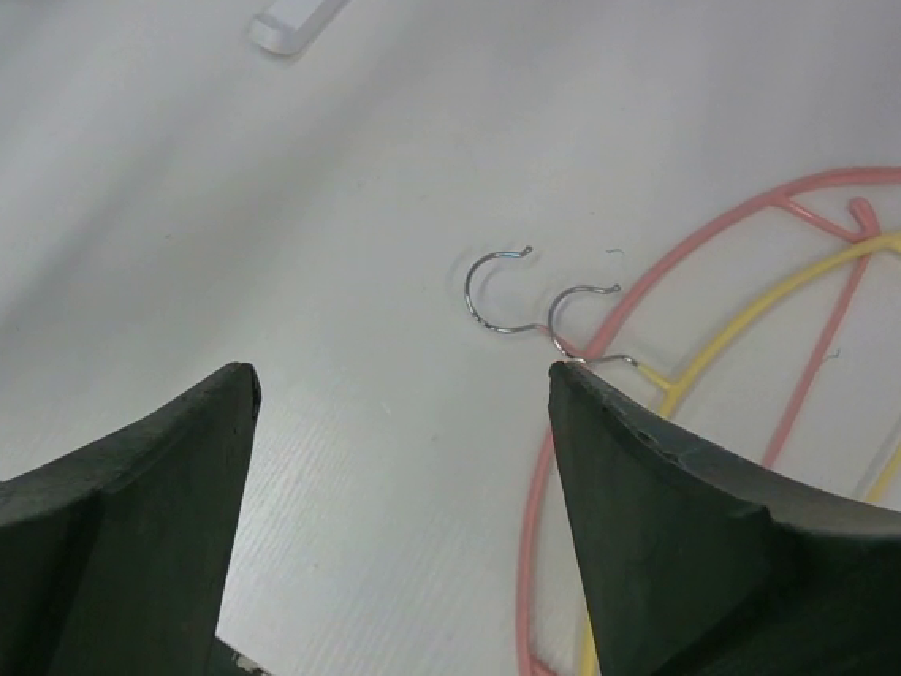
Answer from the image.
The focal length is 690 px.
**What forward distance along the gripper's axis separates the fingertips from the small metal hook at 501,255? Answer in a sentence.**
Moving straight along its axis, the tool tip reaches the level of the small metal hook at 501,255 after 19.7 centimetres.

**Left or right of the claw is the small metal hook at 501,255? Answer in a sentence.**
Aligning the TCP with the small metal hook at 501,255 requires a shift to the right.

